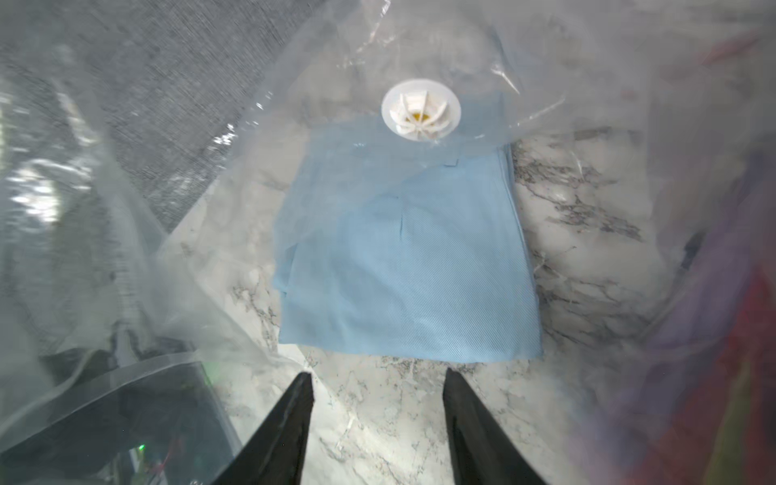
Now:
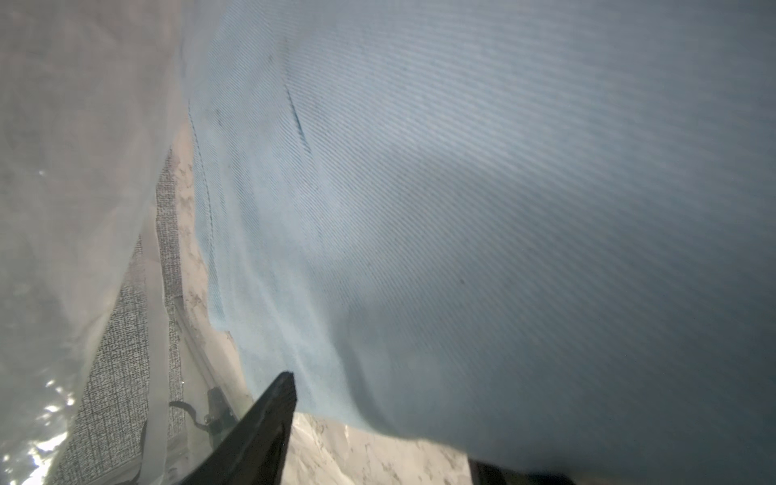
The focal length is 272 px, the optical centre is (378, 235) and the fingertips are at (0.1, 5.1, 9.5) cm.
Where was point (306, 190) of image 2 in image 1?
[392, 251]
